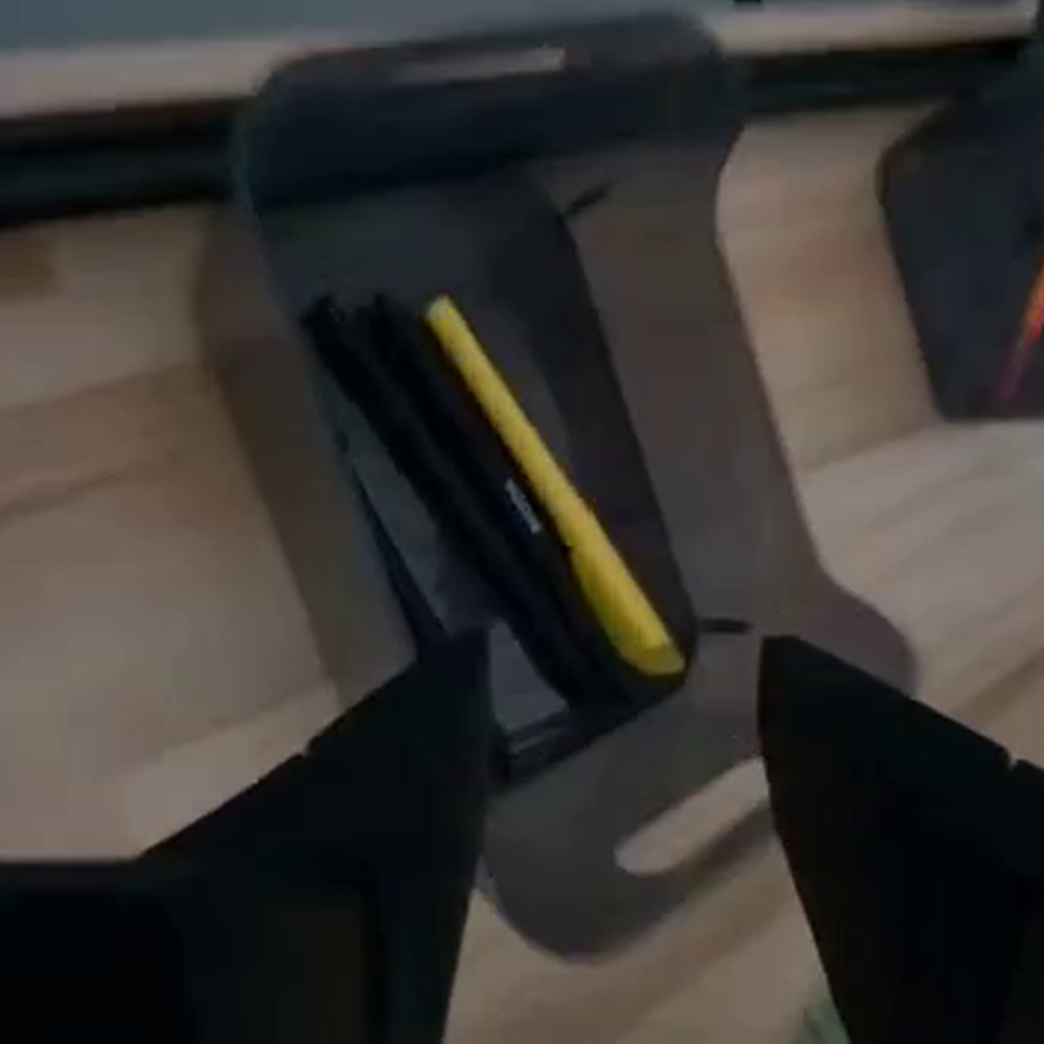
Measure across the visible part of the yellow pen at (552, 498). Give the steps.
Physical span ≈ 13.8 cm
Edge pixels: (432, 302), (664, 679)
Apparent span = √((664 − 432)² + (679 − 302)²) = 443 px
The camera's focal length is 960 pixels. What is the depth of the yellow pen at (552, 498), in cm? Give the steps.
Depth = focal length × physical span / apparent span = 960 × 13.8 / 443 = 29.9 cm
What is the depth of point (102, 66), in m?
0.231
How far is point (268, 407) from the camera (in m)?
0.240
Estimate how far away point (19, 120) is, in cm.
21.9
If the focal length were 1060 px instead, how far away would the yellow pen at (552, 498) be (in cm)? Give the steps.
Depth = focal length × physical span / apparent span = 1060 × 13.8 / 443 = 33.0 cm
